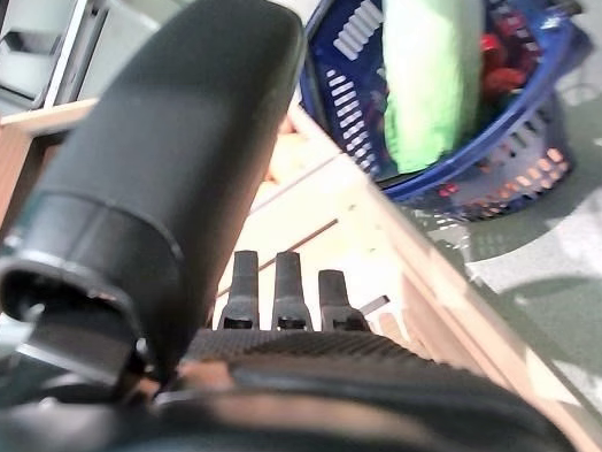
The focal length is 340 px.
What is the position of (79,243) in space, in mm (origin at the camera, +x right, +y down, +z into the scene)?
(-29, 2, 43)

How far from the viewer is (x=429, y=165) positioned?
422mm

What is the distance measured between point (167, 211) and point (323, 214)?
0.972 ft

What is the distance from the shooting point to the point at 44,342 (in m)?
0.043

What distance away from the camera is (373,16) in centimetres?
67.8

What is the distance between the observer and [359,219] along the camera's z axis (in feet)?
1.073

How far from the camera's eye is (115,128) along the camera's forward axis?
52 mm

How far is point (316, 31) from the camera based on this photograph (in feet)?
2.178

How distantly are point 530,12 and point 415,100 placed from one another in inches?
4.89

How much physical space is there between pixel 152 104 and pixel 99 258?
0.092 feet

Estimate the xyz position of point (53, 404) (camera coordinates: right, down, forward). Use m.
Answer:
(-0.033, 0.024, 0.043)

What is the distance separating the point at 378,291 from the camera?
361mm

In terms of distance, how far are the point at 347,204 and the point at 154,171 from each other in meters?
0.280

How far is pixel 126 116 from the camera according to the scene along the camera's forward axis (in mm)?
54

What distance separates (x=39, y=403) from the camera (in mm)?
43

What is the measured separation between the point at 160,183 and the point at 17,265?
0.070 ft

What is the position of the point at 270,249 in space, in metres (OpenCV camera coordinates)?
(-0.031, 0.024, 0.344)
